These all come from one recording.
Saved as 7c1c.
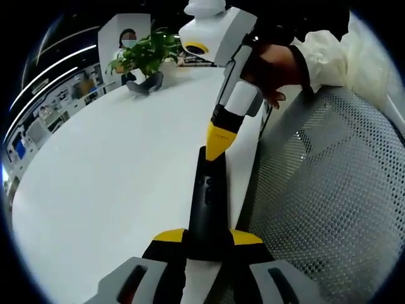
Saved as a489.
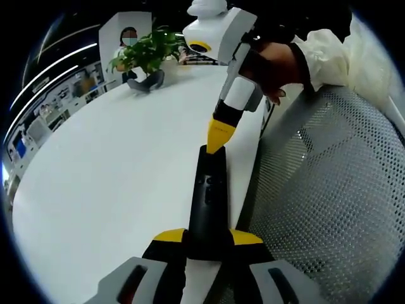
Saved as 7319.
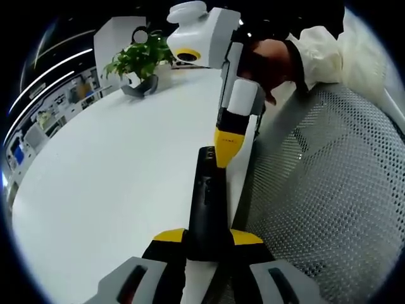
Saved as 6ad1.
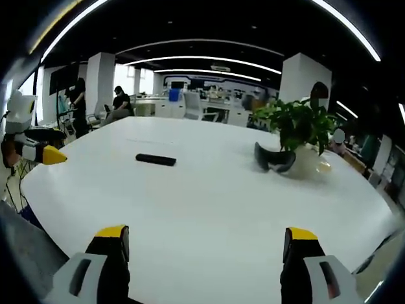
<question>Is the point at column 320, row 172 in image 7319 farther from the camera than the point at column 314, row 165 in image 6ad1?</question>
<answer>No</answer>
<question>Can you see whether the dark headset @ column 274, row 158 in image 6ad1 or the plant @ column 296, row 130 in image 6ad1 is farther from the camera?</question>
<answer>dark headset</answer>
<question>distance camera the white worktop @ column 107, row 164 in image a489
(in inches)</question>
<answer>8</answer>
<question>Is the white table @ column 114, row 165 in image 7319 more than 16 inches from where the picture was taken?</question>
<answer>No</answer>
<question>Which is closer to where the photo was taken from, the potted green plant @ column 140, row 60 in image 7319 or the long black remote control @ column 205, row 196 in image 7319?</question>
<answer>long black remote control</answer>
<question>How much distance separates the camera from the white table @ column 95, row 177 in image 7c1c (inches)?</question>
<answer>7</answer>
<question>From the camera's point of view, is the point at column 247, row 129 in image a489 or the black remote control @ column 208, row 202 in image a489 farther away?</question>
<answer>point at column 247, row 129 in image a489</answer>
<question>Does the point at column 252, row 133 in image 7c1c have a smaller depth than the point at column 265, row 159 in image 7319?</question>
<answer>No</answer>
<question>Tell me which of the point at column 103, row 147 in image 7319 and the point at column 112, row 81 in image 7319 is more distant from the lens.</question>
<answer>point at column 112, row 81 in image 7319</answer>
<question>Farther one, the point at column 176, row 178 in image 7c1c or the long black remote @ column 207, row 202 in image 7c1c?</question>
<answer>point at column 176, row 178 in image 7c1c</answer>
